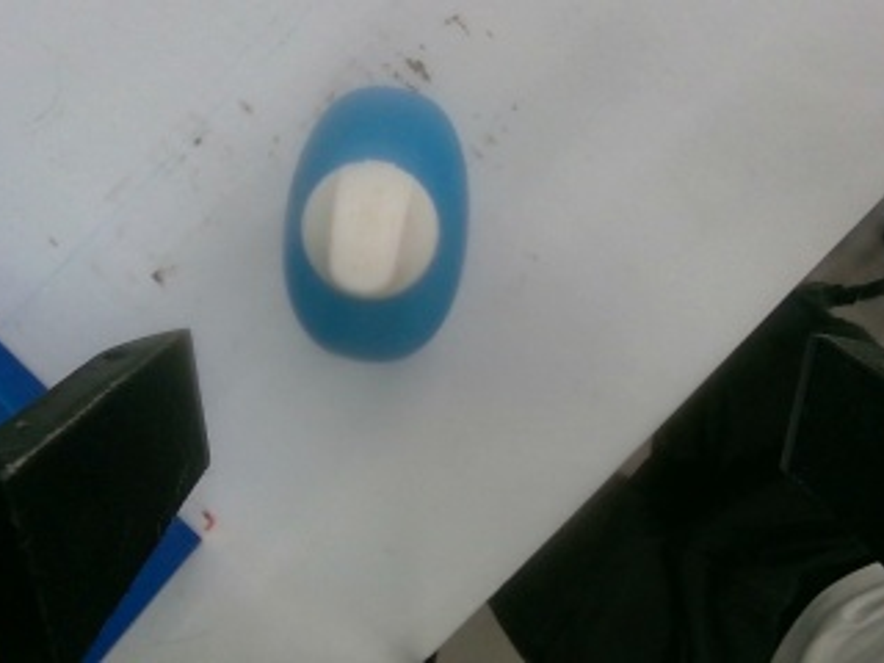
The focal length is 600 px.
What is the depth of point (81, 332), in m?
0.322
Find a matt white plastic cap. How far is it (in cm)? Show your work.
Pixel: (371, 214)
Edge pixels: (305, 229), (437, 229)
Span in pixels = 437 - 305 = 132 px
Physical span ≈ 3.1 cm
Depth = focal length × physical span / span in pixels = 600 × 3.1 / 132 = 14.1 cm
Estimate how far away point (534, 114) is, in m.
0.333
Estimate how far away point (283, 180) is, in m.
0.325
